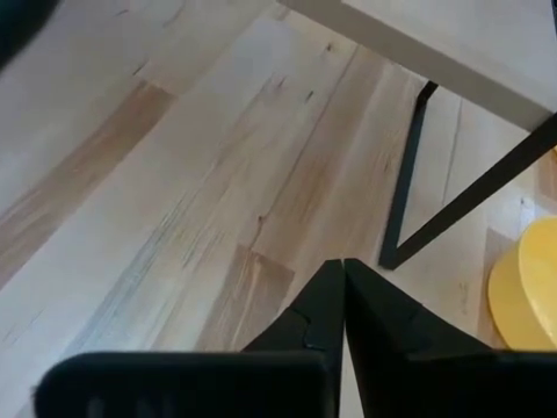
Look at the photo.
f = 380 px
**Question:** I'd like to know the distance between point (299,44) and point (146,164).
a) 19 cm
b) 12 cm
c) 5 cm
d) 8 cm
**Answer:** a) 19 cm

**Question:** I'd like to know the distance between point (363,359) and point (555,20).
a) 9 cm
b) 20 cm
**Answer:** b) 20 cm

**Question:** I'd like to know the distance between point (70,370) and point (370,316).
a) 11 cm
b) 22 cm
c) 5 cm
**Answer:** c) 5 cm

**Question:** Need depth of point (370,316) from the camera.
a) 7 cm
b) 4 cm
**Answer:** a) 7 cm

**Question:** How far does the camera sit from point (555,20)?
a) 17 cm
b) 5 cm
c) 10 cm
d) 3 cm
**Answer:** a) 17 cm

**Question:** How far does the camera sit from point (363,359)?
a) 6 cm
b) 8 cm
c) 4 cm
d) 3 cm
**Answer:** b) 8 cm

